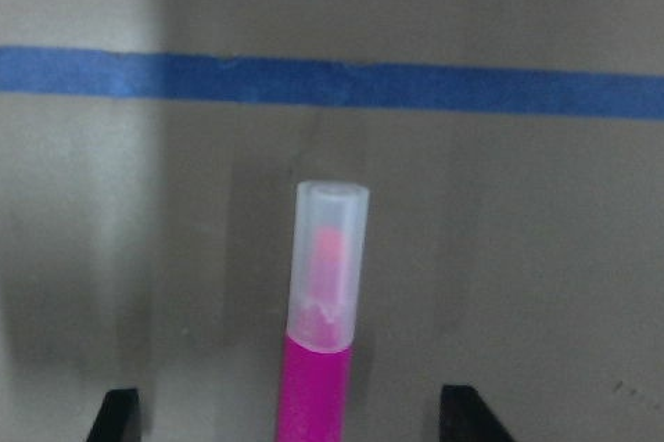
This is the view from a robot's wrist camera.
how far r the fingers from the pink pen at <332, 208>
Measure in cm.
5.5 centimetres, roughly.
